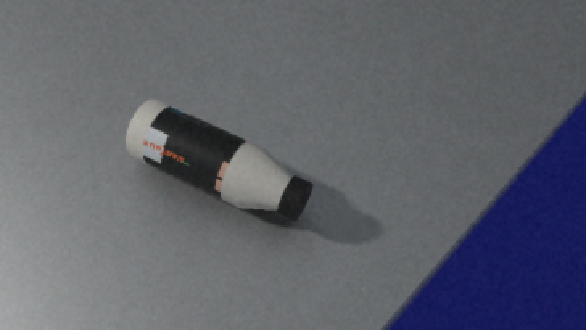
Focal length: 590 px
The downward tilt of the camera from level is 53°.
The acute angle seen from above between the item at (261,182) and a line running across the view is 27°.
